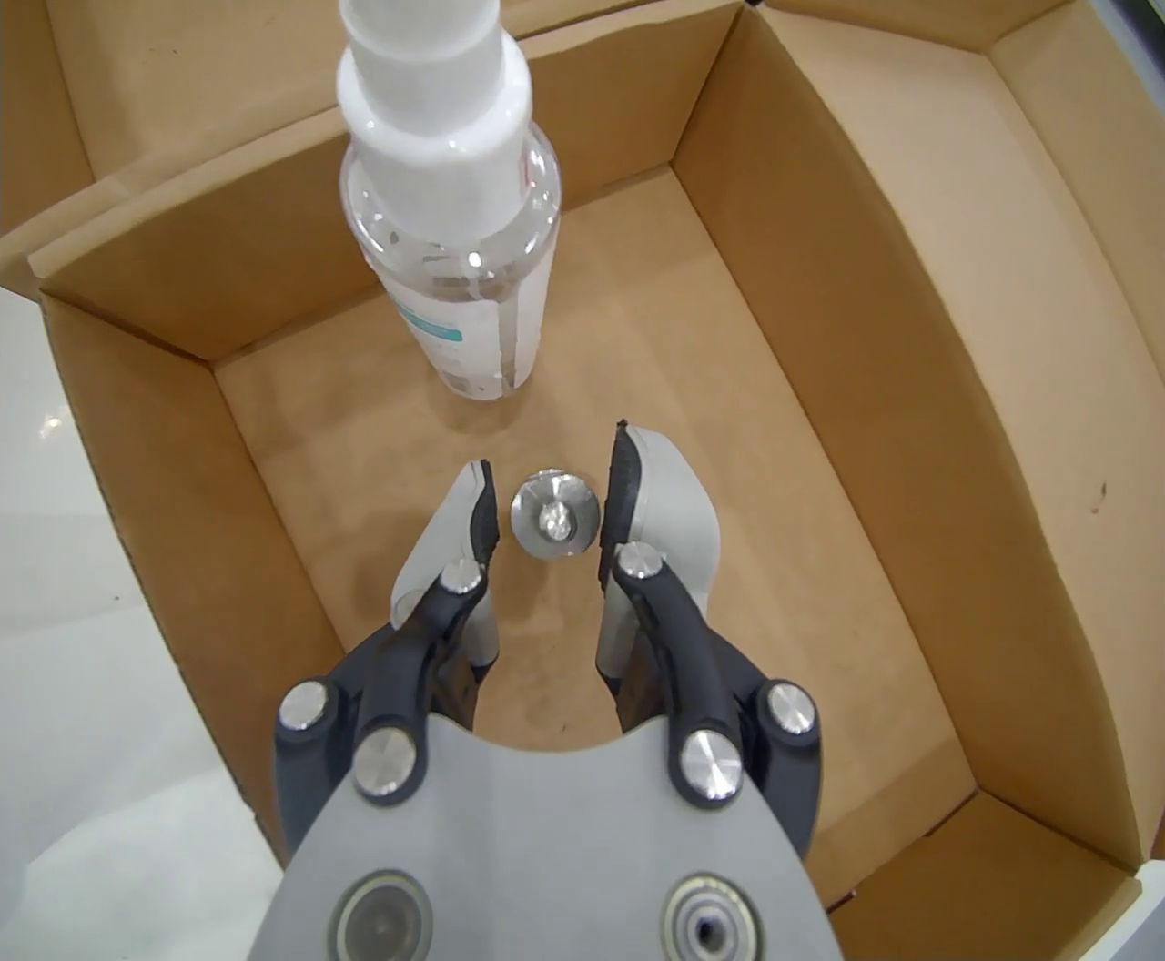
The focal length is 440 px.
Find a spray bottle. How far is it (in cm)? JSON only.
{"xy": [450, 188], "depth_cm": 6.1}
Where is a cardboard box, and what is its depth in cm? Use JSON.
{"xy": [835, 261], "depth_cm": 13.9}
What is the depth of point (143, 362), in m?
0.123
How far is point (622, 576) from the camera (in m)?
0.086
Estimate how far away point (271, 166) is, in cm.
10.4
